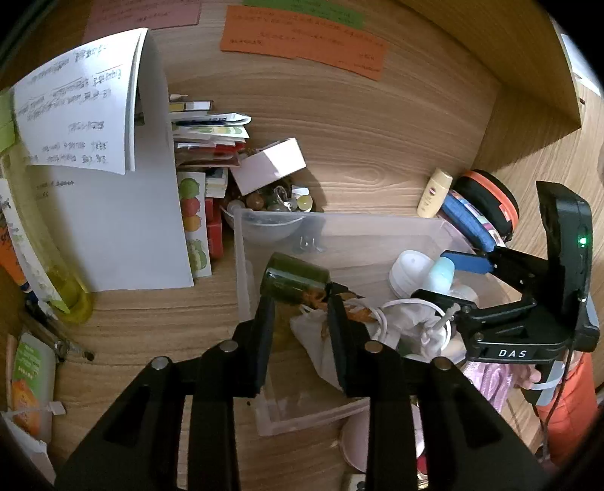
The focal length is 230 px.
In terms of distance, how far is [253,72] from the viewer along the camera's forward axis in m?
0.20

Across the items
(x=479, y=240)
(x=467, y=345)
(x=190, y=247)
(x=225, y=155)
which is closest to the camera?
(x=467, y=345)

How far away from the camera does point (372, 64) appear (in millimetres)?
224

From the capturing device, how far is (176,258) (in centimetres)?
18.2

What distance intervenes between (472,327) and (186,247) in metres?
0.22

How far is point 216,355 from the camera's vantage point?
7.1cm

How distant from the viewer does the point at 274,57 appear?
195mm

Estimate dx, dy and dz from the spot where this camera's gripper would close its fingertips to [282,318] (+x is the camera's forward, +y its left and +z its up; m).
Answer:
(0.060, 0.017, -0.027)

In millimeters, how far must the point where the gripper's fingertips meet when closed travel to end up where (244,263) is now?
46

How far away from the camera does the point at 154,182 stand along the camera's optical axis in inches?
5.20

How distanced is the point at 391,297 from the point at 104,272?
0.30m

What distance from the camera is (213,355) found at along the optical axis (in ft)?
0.23

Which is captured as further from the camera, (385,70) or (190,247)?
(385,70)

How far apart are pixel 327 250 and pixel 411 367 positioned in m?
0.18

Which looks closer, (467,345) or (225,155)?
(467,345)

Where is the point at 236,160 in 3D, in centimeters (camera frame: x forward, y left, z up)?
(17.6, 5.4, 6.9)

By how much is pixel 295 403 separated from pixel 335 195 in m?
0.29

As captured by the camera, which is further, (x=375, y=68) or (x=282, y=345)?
(x=375, y=68)

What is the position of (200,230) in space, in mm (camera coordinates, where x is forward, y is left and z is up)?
(189, 89, 13)

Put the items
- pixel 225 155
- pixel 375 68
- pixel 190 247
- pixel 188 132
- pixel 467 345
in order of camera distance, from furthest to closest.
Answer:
pixel 375 68 > pixel 190 247 > pixel 225 155 > pixel 188 132 > pixel 467 345

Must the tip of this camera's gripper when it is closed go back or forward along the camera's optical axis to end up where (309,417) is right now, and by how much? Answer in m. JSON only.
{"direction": "back", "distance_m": 0.049}

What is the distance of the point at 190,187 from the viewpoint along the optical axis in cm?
16.5

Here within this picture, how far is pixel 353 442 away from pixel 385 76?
1.275 feet

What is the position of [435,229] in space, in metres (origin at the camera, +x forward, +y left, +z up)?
(0.267, -0.173, 0.021)

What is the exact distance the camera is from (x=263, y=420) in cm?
7.6

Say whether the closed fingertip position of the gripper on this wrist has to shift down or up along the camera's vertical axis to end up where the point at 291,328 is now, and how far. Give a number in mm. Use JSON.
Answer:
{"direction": "down", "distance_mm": 33}

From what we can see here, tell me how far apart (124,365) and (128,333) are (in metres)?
0.03
